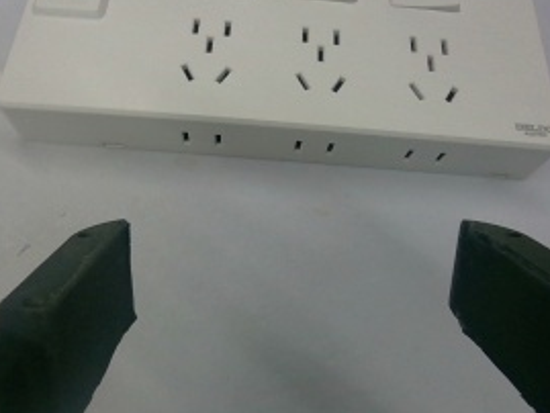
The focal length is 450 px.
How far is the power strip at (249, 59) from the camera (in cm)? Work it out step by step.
True span ≈ 21.1 cm
Endpoints: (15, 41), (549, 82)
Span in pixels = √((549 - 15)² + (82 - 41)²) = 536 px
Depth = focal length · true span / span in pixels = 450 · 21.1 / 536 = 17.7 cm
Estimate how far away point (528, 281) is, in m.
0.075
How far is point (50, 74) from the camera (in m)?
0.168
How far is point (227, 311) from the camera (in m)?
0.161
